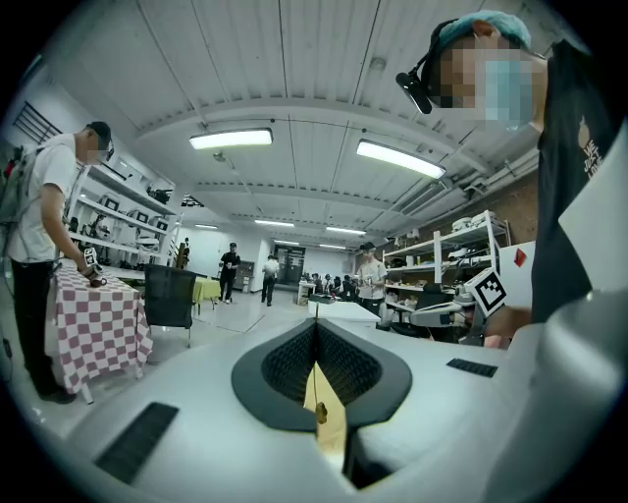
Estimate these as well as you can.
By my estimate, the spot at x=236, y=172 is 2.38 meters from the camera.
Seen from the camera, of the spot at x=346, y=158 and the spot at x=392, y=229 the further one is the spot at x=392, y=229.
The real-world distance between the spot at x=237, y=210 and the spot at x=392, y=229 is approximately 5.64 meters.
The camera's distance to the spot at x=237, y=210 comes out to 4.94 meters.
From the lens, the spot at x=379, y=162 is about 2.23 meters away.
